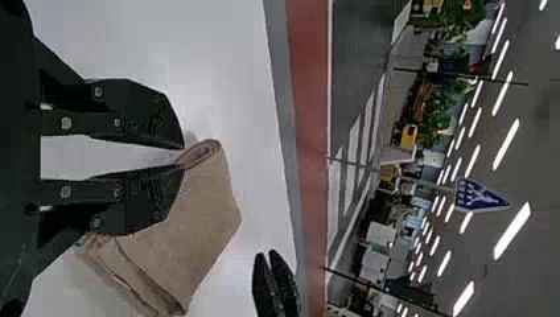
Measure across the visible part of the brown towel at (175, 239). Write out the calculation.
Real size: about 18.4 cm
Opposite edges: (118, 289), (231, 193)
Size in pixels = sqrt((231 - 118)^2 + (289 - 193)^2) = 148 px
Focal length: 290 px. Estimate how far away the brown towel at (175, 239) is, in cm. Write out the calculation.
Depth = focal length * real size / size in pixels = 290 * 18.4 / 148 = 36.1 cm
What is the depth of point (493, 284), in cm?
476.9
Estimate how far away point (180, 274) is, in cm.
37.9
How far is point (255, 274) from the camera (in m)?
0.39
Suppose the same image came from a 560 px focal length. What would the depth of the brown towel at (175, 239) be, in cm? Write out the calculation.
Depth = focal length * real size / size in pixels = 560 * 18.4 / 148 = 69.6 cm
